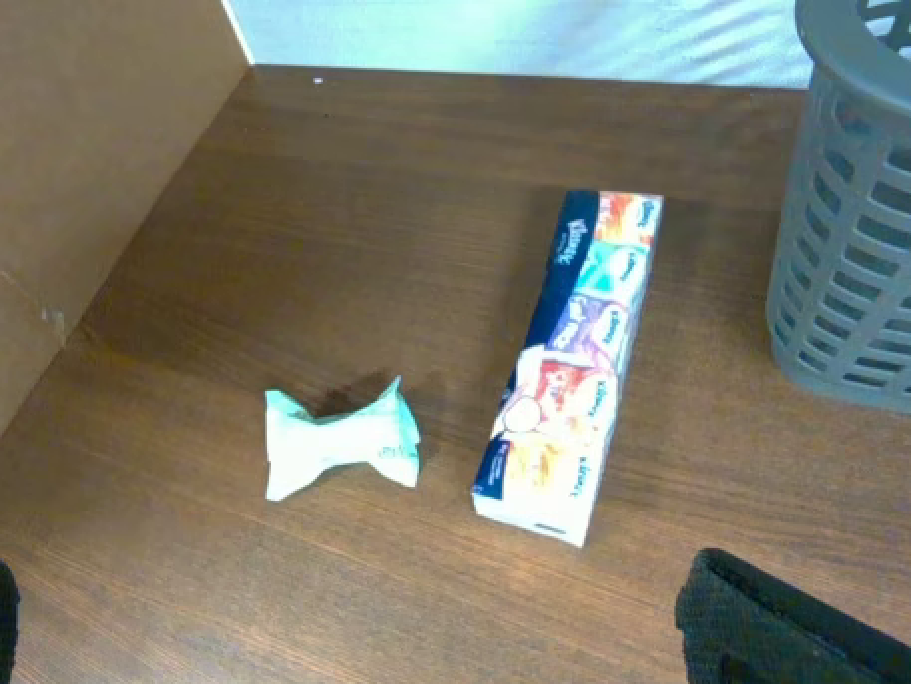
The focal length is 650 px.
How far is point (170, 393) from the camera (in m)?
0.589
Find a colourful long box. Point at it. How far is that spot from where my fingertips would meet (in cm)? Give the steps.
Where the fingertips would meet: pixel (362, 590), depth ≈ 9.5 cm
Colourful long box: pixel (559, 407), depth ≈ 42.5 cm
Forward = object depth − fingertip depth = 42.5 − 9.5 = 33.0 cm
Right of the fingertips ≈ 12.6 cm
Down from the fingertips ≈ -0.3 cm
Total distance = √(forward² + right² + down²) = √(33.0² + 12.6² + (-0.3)²) = 35.3 cm
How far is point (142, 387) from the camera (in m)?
0.602
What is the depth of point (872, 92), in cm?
22.4
